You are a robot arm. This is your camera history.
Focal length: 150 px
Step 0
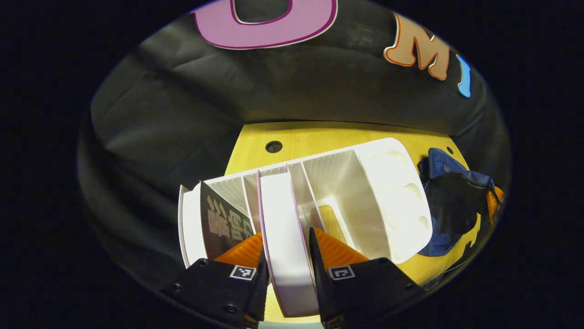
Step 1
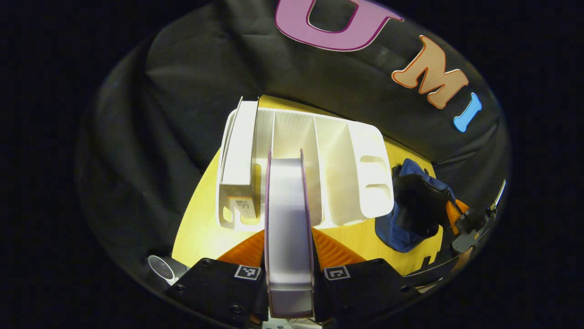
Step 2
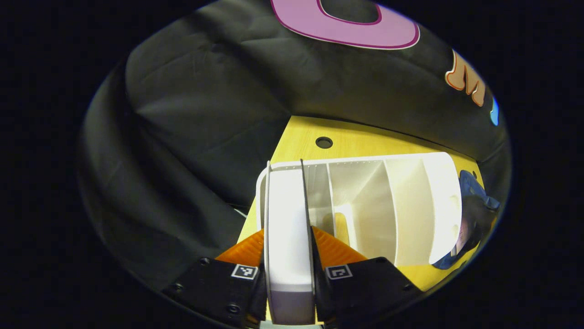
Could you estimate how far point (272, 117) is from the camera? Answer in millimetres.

433 mm.

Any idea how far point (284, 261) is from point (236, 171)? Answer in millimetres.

464 mm.

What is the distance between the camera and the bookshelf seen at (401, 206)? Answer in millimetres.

223 mm.

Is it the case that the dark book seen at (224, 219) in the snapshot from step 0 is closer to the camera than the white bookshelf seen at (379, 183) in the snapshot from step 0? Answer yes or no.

Yes.

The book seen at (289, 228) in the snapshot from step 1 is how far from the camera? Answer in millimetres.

100 mm.

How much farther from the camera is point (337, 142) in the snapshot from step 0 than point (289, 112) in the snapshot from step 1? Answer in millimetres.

198 mm.

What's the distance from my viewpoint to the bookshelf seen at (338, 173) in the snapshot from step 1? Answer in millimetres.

348 mm.

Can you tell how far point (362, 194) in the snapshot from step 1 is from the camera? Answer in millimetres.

255 mm.

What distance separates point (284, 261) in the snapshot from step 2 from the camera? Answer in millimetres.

79 mm.

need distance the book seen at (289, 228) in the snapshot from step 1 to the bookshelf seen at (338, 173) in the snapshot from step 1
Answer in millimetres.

274 mm.

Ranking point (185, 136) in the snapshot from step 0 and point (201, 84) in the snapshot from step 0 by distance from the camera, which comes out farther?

Point (185, 136) in the snapshot from step 0.

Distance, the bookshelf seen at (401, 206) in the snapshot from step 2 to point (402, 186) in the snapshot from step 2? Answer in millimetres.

47 mm.

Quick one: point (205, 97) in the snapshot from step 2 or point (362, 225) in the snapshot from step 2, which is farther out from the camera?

Point (205, 97) in the snapshot from step 2.

